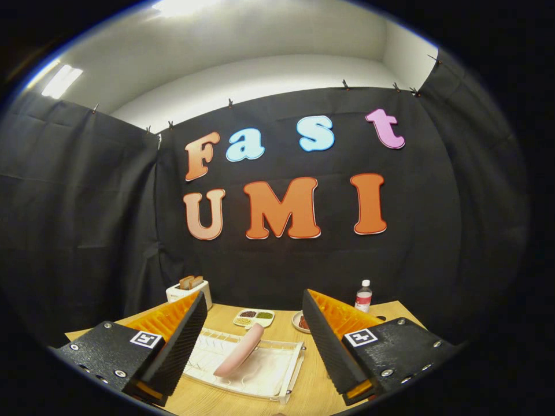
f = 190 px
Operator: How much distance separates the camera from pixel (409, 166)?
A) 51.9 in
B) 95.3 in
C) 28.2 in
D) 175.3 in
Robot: C)
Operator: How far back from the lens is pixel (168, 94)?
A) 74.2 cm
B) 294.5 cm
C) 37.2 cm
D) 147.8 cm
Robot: D)
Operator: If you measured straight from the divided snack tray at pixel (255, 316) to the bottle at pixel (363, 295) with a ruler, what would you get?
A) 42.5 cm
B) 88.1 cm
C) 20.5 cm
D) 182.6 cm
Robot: A)
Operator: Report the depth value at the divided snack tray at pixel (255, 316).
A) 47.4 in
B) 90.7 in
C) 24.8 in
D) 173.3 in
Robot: C)
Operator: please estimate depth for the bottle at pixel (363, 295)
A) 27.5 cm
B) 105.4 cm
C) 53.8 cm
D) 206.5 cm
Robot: C)
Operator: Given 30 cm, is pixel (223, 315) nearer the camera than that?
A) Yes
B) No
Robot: B)
